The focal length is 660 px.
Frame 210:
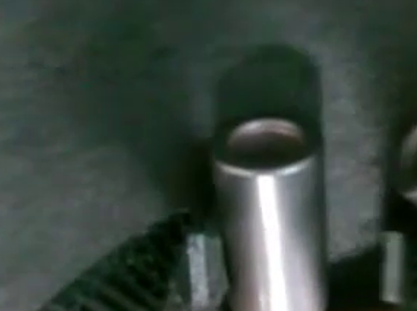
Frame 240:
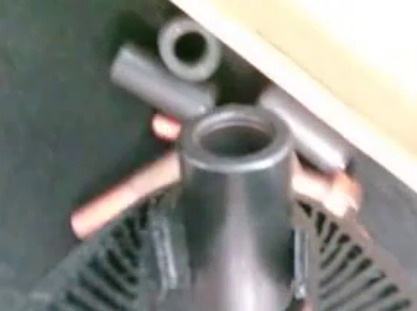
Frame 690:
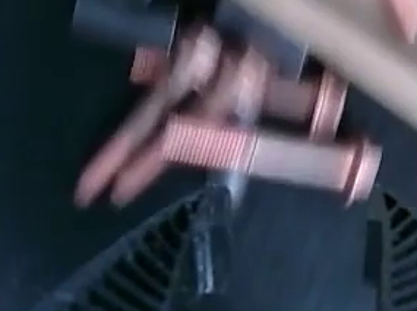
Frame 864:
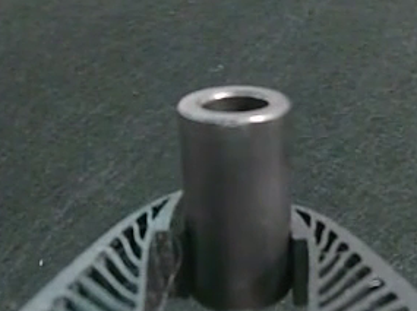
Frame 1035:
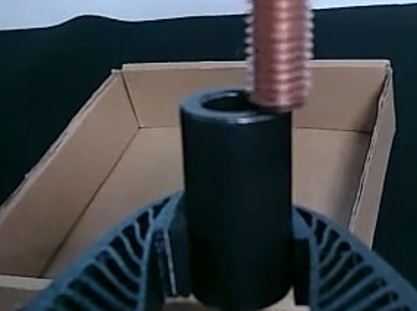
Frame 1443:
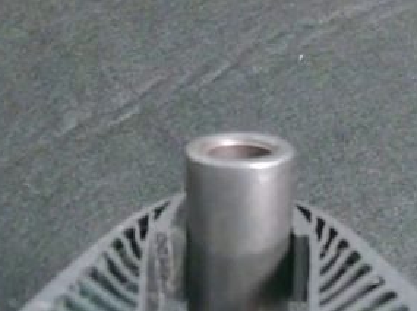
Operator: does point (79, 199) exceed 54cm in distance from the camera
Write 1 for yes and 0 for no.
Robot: 0
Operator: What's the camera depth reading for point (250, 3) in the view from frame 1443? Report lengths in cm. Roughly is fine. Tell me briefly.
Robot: Depth: 28cm.
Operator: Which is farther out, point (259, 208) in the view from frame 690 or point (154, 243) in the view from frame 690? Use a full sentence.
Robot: Point (259, 208) in the view from frame 690 is the farther one.
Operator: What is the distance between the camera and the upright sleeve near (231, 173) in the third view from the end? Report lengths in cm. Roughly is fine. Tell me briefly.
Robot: Roughly 11cm from the viewpoint.
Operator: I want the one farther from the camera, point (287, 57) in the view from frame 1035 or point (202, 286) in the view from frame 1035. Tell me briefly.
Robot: It would be point (202, 286) in the view from frame 1035.
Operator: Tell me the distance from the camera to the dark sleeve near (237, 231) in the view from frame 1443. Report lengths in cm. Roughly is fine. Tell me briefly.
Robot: 12cm.
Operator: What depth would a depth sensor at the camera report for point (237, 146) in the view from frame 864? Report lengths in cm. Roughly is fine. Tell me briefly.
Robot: It's about 11cm away.
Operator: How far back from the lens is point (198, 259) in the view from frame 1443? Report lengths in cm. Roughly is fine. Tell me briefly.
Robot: Point (198, 259) in the view from frame 1443 sits about 12cm away.
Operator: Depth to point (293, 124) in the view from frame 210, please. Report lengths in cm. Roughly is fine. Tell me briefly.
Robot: I'd estimate 11cm.
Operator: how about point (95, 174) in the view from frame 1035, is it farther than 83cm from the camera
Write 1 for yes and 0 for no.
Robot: 0
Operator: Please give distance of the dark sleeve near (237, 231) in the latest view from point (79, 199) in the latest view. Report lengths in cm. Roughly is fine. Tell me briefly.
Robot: roughly 13cm
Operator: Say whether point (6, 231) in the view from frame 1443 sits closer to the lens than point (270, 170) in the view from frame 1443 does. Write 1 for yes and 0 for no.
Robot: 0
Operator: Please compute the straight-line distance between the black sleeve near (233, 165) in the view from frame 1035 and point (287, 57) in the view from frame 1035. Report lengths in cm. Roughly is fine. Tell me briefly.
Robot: Somewhere around 2cm.
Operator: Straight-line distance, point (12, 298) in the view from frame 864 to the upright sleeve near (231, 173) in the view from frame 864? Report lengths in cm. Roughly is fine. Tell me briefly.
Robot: It's about 17cm.
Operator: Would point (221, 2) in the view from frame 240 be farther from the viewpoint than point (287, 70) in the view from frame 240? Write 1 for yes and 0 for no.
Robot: 1
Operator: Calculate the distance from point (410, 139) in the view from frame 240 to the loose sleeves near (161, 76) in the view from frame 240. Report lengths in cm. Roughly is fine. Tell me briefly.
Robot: It comes to 9cm.
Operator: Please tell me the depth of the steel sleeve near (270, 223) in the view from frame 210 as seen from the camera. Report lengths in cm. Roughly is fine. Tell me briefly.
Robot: That's 10cm.
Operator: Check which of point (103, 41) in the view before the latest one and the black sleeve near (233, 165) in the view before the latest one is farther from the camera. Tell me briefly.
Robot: point (103, 41) in the view before the latest one
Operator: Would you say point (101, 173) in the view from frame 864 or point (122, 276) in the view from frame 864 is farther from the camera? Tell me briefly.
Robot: My answer is point (101, 173) in the view from frame 864.
